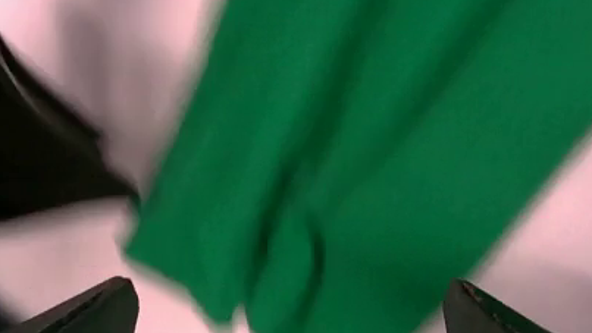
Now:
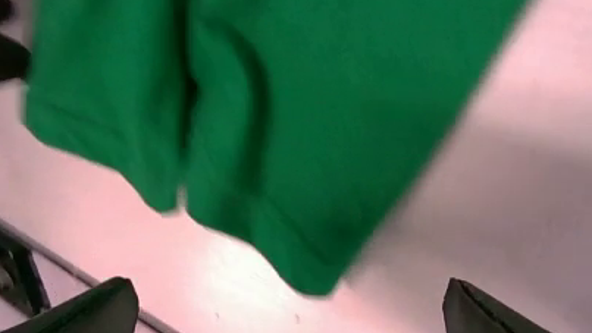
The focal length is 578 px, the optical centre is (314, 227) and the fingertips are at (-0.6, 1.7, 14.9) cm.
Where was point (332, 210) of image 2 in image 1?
out of view
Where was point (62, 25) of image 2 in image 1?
[175, 197]
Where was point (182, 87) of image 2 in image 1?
[258, 255]
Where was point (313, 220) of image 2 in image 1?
out of view
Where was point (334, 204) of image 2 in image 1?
out of view
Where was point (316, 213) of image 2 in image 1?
out of view
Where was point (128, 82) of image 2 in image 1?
[219, 246]
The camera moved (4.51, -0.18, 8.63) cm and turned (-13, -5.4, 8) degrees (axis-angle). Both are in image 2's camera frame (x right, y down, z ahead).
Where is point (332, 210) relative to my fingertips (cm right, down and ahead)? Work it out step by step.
Match in image 1: out of view, so can't triangulate
Depth ≈ 19.9 cm
Right of the camera = (x - centre x) · depth / focal length = (332 - 314) · 19.9 / 578 = 0.6 cm
Down from the camera = (y - centre y) · depth / focal length = (210 - 227) · 19.9 / 578 = -0.6 cm
Offset = (right, down, depth) - fingertips = (0.6, -0.6, 19.9) - (-0.6, 1.7, 14.9) = (1.2, -2.3, 5.0) cm
Between the fingers? no
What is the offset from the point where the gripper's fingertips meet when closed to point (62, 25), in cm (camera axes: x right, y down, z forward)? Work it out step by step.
Match in image 1: (175, 197)
Lens distortion: small
Without the rotation = (175, 197) rotated by (13, 5.4, -8) degrees = (216, 80)
Parallax in x = 216 - 62 = 154 px
Pixels from centre = 216 - 314 = -98 px
Depth = (focal length · move right - pixels from centre · move ahead) / parallax = (578 · 4.51 - (-98) · 8.63) / 154 = (2606.78 - (-845.74)) / 154 = 3452.52 / 154 = 22.4 cm
Right of the camera ≈ -9.9 cm
Down from the camera ≈ -8.0 cm
Offset = (right, down, depth) - fingertips = (-9.9, -8.0, 22.4) - (-0.6, 1.7, 14.9) = (-9.3, -9.7, 7.5) cm
Between the fingers? no
